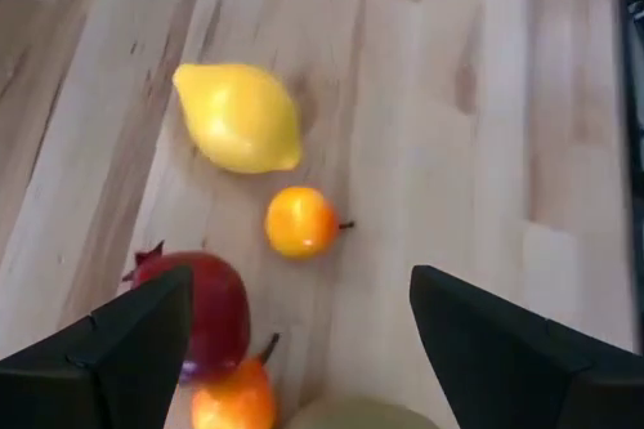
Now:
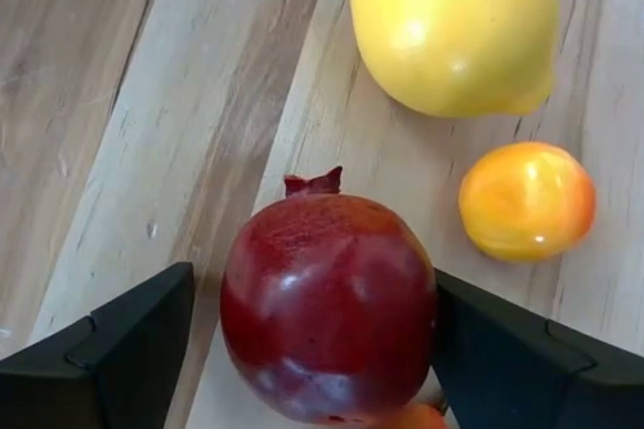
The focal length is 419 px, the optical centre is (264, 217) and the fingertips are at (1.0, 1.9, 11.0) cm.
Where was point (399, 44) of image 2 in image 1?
[214, 133]
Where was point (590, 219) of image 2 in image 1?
[333, 228]
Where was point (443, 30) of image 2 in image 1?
[237, 125]
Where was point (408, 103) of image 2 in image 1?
[227, 167]
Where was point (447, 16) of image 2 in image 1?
[239, 117]
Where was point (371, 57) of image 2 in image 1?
[199, 141]
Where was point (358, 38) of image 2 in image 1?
[190, 129]
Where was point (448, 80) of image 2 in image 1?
[244, 154]
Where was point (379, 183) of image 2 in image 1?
[215, 217]
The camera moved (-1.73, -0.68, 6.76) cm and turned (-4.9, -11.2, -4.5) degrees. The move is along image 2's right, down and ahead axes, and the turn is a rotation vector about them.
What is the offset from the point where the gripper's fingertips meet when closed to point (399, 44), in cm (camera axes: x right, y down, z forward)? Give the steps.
Same point in image 1: (214, 133)
Lens distortion: small
With the camera's turn undone = (214, 133) rotated by (4.9, 11.2, 4.5) degrees = (304, 95)
Shift in x = 304 − 399 = -95 px
Pixels from centre = 304 − 264 = 40 px
Depth = (focal length × move right − pixels from centre × move ahead) ÷ shift = (419 × (-1.73) − 40 × 6.76) ÷ (-95) = (-724.87 − 270.4) ÷ (-95) = -995.27 ÷ (-95) = 10.5 cm
Right of the camera = (x − centre x) × depth ÷ focal length = (399 − 264) × 10.5 ÷ 419 = 3.4 cm
Down from the camera = (y − centre y) × depth ÷ focal length = (44 − 217) × 10.5 ÷ 419 = -4.3 cm
From the fingertips = (right, down, depth) − fingertips = (3.4, -4.3, 10.5) − (1.0, 1.9, 11.0) = (2.4, -6.2, -0.5) cm
Is that point where the fingertips would close? no
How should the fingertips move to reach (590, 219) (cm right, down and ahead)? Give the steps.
Same point in image 1: (333, 228)
Lens distortion: small
With the camera's turn undone = (333, 228) rotated by (4.9, 11.2, 4.5) degrees = (421, 201)
Shift in x = 421 − 590 = -169 px
Pixels from centre = 421 − 264 = 157 px
Depth = (focal length × move right − pixels from centre × move ahead) ÷ shift = (419 × (-1.73) − 157 × 6.76) ÷ (-169) = (-724.87 − 1061.32) ÷ (-169) = -1786.19 ÷ (-169) = 10.6 cm
Right of the camera = (x − centre x) × depth ÷ focal length = (590 − 264) × 10.6 ÷ 419 = 8.2 cm
Down from the camera = (y − centre y) × depth ÷ focal length = (219 − 217) × 10.6 ÷ 419 = 0.1 cm
From the fingertips = (right, down, depth) − fingertips = (8.2, 0.1, 10.6) − (1.0, 1.9, 11.0) = (7.2, -1.8, -0.4) cm
Is that point where the fingertips would close? no
